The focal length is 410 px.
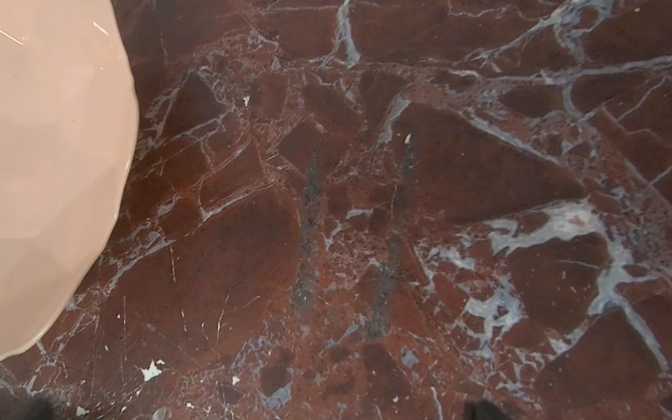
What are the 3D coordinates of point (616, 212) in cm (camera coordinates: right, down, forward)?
(13.5, 0.0, 23.8)

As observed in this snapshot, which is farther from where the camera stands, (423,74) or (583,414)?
(423,74)

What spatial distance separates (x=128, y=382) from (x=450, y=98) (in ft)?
0.808

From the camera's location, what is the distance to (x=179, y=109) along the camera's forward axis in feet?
0.874

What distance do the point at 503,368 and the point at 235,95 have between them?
20.8 cm

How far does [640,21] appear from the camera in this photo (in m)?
0.256

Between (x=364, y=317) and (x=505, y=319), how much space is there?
6.8 centimetres

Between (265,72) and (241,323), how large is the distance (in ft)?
0.490

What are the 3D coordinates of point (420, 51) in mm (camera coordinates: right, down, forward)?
(49, -91, 262)

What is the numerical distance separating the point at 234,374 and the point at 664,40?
286 millimetres

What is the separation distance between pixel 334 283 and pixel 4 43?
0.277 m

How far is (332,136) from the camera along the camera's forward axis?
0.839 feet

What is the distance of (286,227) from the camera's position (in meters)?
0.247

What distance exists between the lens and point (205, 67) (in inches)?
10.67

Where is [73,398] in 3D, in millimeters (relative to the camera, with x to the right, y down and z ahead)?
(-161, 108, 235)

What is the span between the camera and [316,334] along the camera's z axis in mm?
235

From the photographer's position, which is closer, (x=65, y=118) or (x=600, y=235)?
(x=600, y=235)

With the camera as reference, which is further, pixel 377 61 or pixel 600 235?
pixel 377 61

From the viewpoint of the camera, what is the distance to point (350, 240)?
243 millimetres

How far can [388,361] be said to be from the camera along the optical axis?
9.06 inches

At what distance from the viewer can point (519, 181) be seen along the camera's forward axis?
0.800 ft
